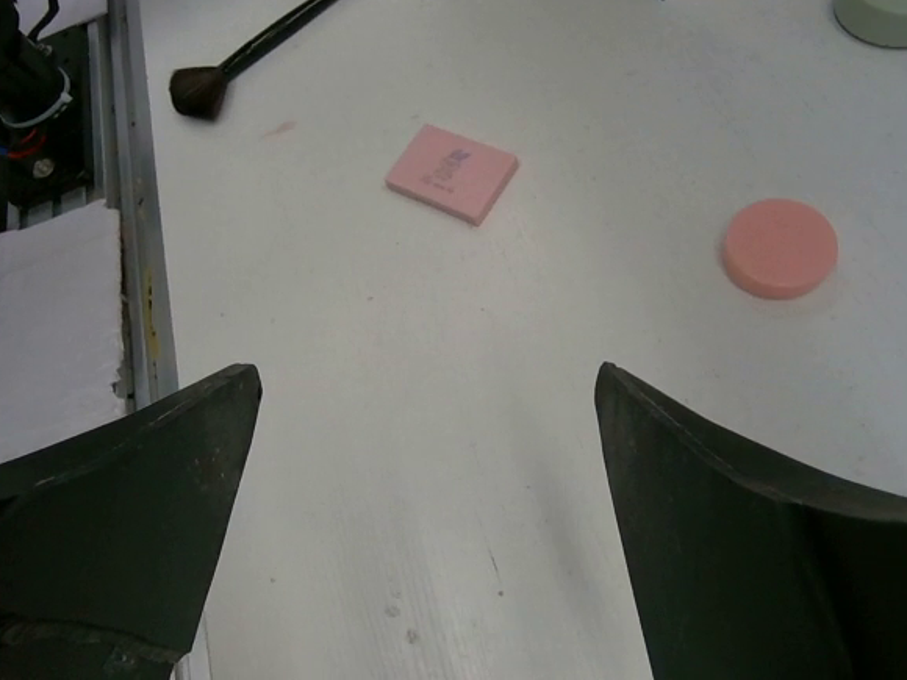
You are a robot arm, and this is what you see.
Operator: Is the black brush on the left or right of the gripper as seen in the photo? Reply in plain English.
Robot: I'd say left.
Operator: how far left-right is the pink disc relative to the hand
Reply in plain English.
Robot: Should be 7.0 inches to the right.
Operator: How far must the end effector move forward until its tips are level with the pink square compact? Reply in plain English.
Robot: The pink square compact is 9.5 inches ahead.
